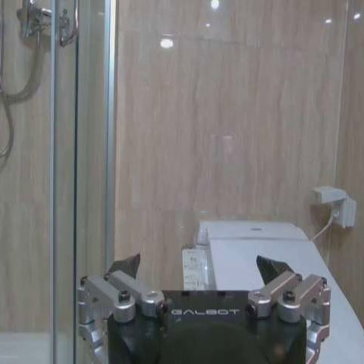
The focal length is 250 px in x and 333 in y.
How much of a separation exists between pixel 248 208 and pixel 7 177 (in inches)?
42.60

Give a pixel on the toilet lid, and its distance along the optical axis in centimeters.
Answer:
(273, 249), 81.1 centimeters

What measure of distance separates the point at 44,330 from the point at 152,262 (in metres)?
0.520

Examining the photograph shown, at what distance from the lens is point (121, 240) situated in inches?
44.00

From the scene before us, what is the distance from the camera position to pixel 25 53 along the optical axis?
1.075m

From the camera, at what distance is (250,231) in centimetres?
89.6

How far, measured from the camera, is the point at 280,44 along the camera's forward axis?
1136mm

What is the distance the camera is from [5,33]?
106.3cm

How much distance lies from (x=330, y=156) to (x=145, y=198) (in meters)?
0.900

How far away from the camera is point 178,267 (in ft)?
3.689

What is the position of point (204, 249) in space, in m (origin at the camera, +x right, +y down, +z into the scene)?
(0.084, 0.190, 0.904)

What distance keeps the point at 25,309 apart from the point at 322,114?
152.6 centimetres

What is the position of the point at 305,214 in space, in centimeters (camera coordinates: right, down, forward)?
(60.2, 11.8, 115.8)

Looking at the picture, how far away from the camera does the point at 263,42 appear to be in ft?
3.717

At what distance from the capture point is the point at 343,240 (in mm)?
1090
